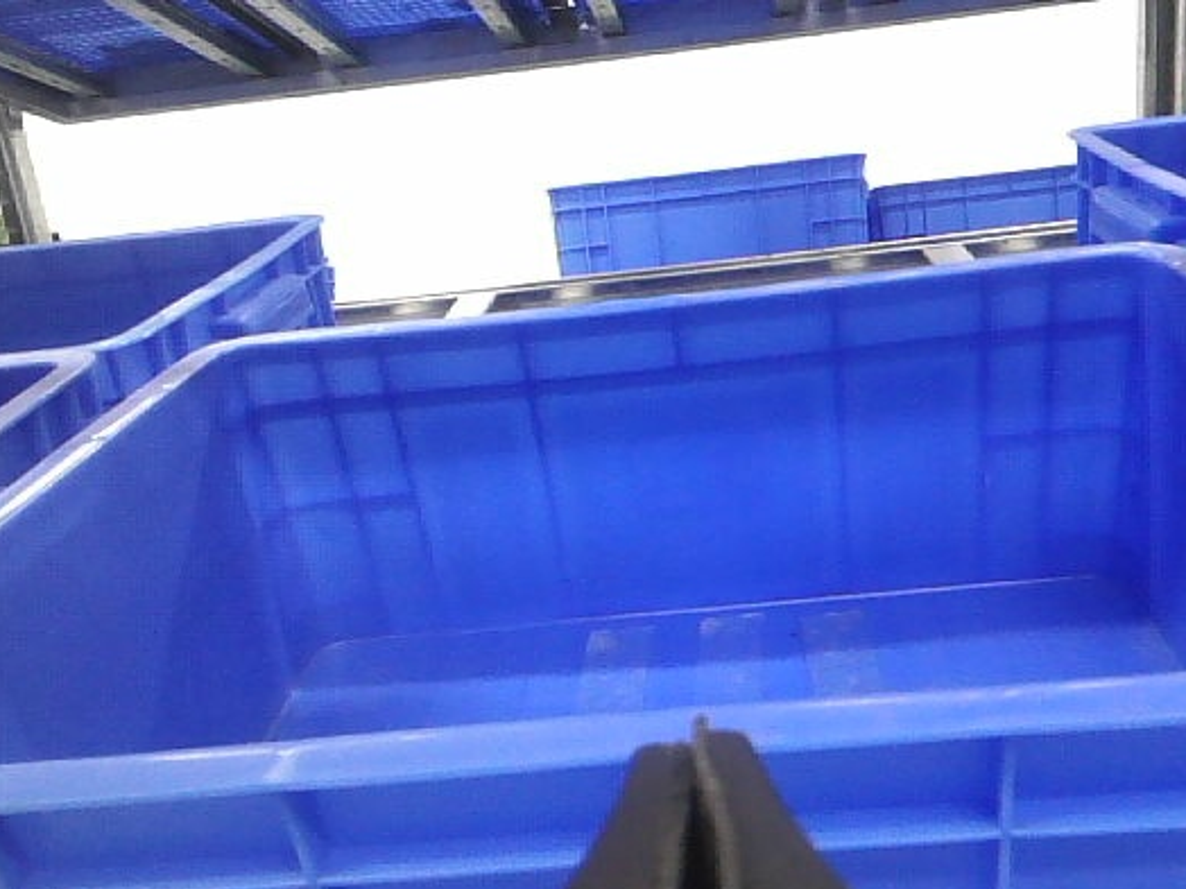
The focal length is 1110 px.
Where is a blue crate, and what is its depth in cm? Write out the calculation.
Location: (781, 204)
Edge pixels: (554, 233), (865, 198)
Span in the image = √((865 - 554)² + (233 - 198)²) = 313 px
True span ≈ 40.2 cm
Distance = focal length × true span / span in the image = 1110 × 40.2 / 313 = 142.6 cm
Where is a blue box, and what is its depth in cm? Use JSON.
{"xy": [69, 326], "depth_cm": 82.7}
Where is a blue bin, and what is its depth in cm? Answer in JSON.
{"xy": [1024, 544], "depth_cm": 52.4}
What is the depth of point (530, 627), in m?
0.547
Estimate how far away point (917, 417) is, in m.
0.497
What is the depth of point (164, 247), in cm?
80.1
